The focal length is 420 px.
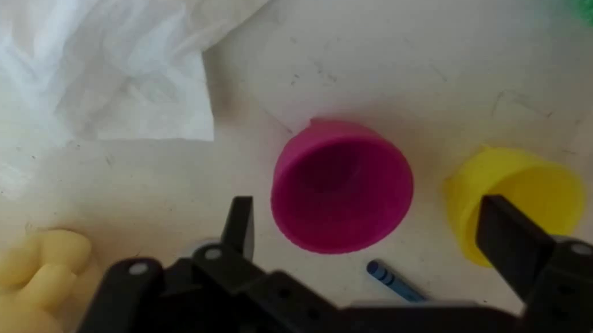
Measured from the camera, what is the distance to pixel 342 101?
18.6 centimetres

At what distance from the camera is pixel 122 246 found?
8.26 inches

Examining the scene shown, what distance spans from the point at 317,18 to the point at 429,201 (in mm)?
114

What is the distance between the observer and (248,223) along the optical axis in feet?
0.450

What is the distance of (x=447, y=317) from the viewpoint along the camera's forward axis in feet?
0.308

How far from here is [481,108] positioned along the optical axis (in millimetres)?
199

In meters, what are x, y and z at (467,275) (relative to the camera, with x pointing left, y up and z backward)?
(-0.102, -0.065, -0.255)

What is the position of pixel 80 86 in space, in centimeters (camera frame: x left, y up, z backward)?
(7.7, 2.9, -14.8)

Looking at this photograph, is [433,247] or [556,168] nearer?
[556,168]

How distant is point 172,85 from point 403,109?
0.103 m

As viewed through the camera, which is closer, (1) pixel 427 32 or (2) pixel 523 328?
(2) pixel 523 328

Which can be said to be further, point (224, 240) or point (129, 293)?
point (224, 240)

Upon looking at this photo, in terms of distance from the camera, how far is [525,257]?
0.131m

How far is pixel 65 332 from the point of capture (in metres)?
0.162

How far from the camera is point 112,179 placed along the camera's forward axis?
190 millimetres

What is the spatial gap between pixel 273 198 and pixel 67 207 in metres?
0.099

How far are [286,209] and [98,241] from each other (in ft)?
0.319

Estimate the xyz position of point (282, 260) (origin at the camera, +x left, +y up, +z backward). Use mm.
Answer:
(8, -51, -230)

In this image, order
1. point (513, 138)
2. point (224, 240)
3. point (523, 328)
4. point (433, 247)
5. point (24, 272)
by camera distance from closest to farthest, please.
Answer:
point (523, 328) → point (224, 240) → point (24, 272) → point (513, 138) → point (433, 247)

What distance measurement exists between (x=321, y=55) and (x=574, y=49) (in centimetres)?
11.6

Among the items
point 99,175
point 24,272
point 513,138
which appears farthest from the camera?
point 513,138

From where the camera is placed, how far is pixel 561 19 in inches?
7.16

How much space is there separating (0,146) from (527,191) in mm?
234
